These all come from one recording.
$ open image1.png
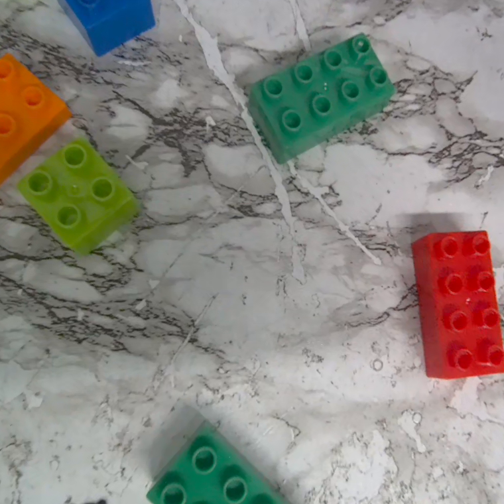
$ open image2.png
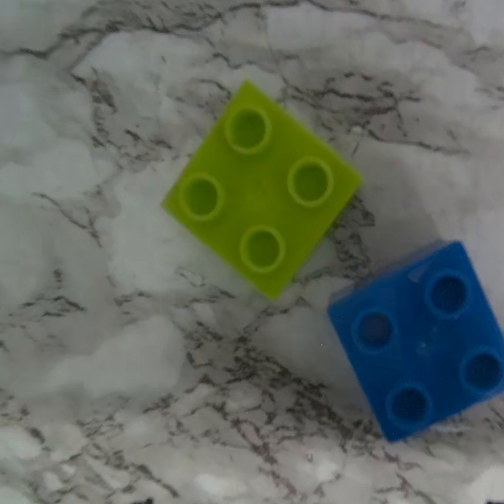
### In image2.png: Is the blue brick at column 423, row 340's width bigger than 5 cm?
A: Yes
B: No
B

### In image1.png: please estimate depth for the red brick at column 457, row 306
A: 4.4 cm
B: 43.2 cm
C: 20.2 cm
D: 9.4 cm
C

